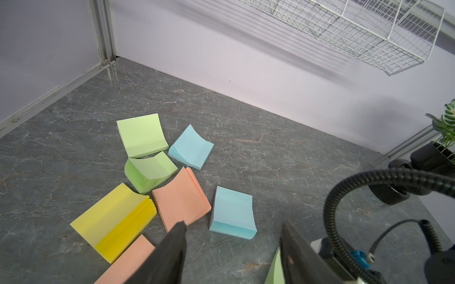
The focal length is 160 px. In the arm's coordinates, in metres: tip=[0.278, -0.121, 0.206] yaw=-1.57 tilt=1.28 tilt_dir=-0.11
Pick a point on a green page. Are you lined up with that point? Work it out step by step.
Green page: at (141, 131)
Where the gripper would land if it went straight down: (182, 276)
Error right in the picture ~ -0.131 m
Error up in the picture ~ 0.216 m
Picture right, in the arm's axes = (cos(yaw), sin(yaw)) = (cos(-1.57), sin(-1.57)) = (0.001, -1.000)
Picture up, in the arm's axes = (-sin(yaw), cos(yaw)) = (1.000, 0.001)
Move = error right * picture right + error up * picture up = -0.131 * (0.001, -1.000) + 0.216 * (1.000, 0.001) = (0.216, 0.131) m
Goal = tip + move = (0.278, -0.121) + (0.216, 0.131) = (0.494, 0.010) m
Distance to move = sqrt(0.216**2 + 0.131**2) = 0.253 m
Lined up (within 0.02 m)? 0.253 >= 0.02, so no
